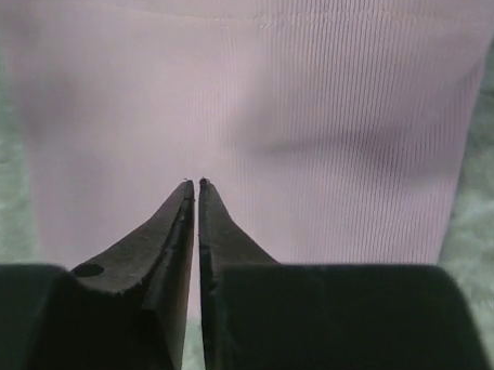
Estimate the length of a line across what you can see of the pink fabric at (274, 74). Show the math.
Physical span: about 21.6 cm
Edge pixels: (8, 74), (481, 74)
Apparent span = 481 - 8 = 473 px
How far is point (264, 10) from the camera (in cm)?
15.4
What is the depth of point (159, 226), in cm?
10.2
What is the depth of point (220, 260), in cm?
8.0
